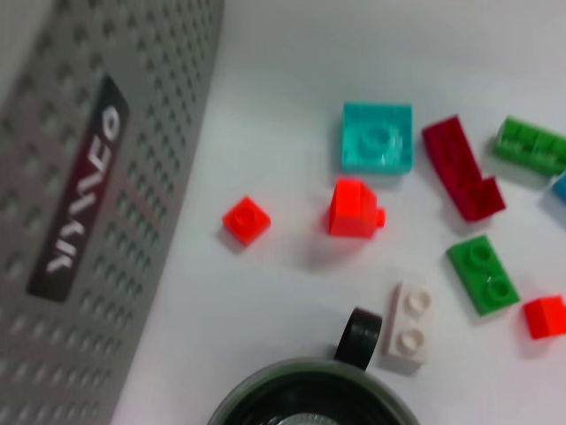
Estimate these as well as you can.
Query: Estimate, in the real 3D scene, the distance from the green block located at 484,278 to the blue block located at 376,130.
Result: around 0.079 m
Query: How long is the green block located at 484,278, measured along its longest visible side?
Result: around 0.030 m
Query: Check whether the width of the blue block located at 376,130 is under 0.05 m. Yes or no?
Result: yes
